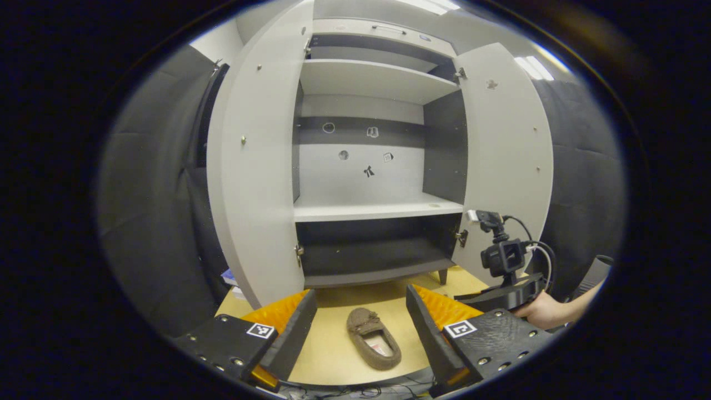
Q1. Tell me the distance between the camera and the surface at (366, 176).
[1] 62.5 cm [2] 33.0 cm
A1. [1] 62.5 cm

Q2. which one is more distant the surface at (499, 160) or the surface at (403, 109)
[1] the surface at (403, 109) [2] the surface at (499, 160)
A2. [1] the surface at (403, 109)

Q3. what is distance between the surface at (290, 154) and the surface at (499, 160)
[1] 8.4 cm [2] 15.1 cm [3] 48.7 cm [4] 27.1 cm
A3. [3] 48.7 cm

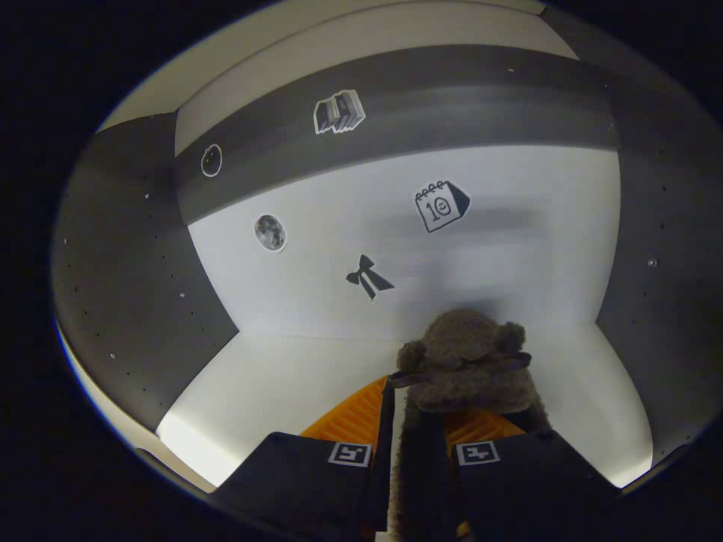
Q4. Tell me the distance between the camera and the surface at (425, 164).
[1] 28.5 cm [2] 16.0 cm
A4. [2] 16.0 cm

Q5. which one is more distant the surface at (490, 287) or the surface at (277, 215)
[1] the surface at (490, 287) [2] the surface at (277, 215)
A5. [2] the surface at (277, 215)

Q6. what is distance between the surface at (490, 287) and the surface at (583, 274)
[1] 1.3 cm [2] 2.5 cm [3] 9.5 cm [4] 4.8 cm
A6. [3] 9.5 cm

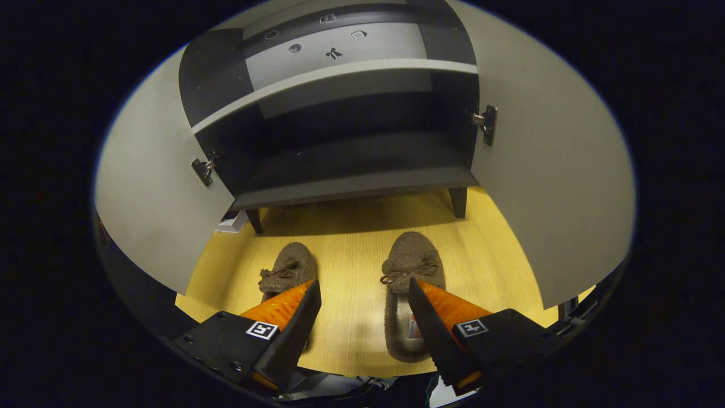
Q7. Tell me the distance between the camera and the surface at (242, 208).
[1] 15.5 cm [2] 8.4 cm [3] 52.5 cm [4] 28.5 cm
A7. [4] 28.5 cm

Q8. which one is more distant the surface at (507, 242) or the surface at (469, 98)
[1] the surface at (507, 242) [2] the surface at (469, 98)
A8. [1] the surface at (507, 242)

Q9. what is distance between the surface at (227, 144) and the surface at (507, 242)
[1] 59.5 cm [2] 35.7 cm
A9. [1] 59.5 cm

